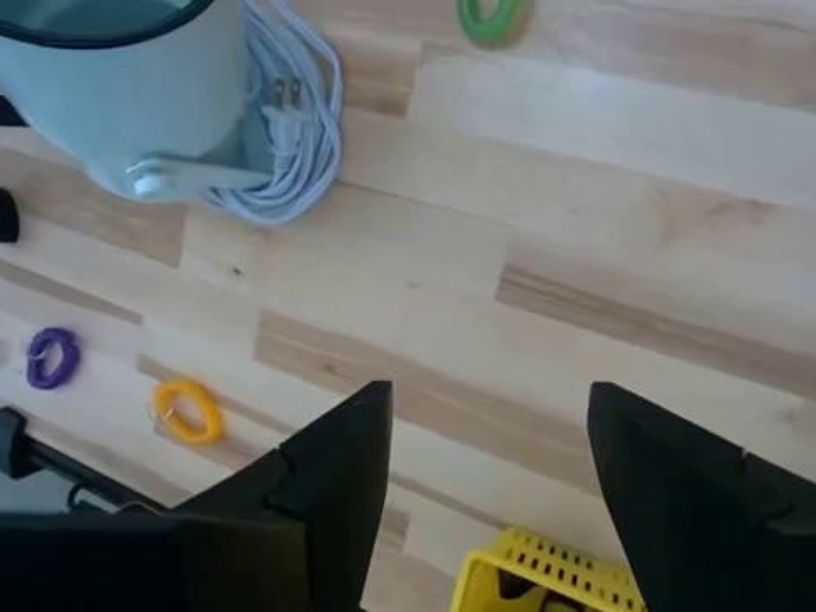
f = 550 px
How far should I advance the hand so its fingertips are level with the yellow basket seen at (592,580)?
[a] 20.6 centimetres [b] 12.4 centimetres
[b]
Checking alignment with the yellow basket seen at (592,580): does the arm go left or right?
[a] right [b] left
[a]
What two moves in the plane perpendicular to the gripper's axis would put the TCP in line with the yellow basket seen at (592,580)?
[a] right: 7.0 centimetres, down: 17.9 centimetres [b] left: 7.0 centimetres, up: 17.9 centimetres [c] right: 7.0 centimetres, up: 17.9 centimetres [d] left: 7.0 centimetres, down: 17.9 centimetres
[a]
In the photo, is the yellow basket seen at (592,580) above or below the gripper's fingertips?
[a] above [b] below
[b]
